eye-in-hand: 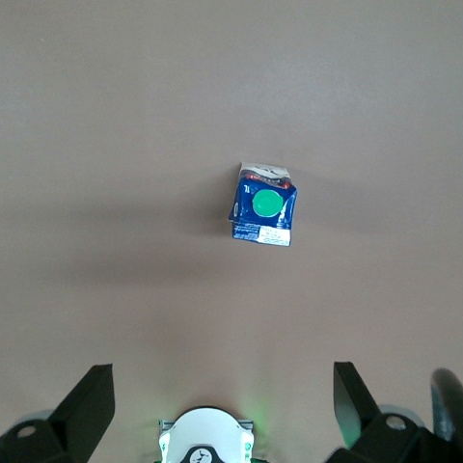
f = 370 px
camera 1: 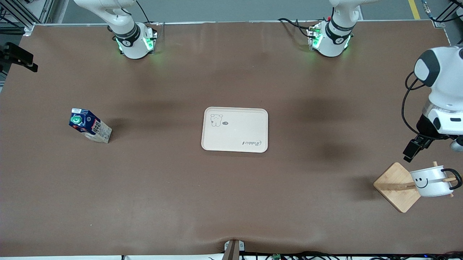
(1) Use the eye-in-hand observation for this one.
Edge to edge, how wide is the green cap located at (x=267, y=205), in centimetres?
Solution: about 3.5 centimetres
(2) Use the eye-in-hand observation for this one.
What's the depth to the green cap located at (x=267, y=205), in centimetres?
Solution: about 43.8 centimetres
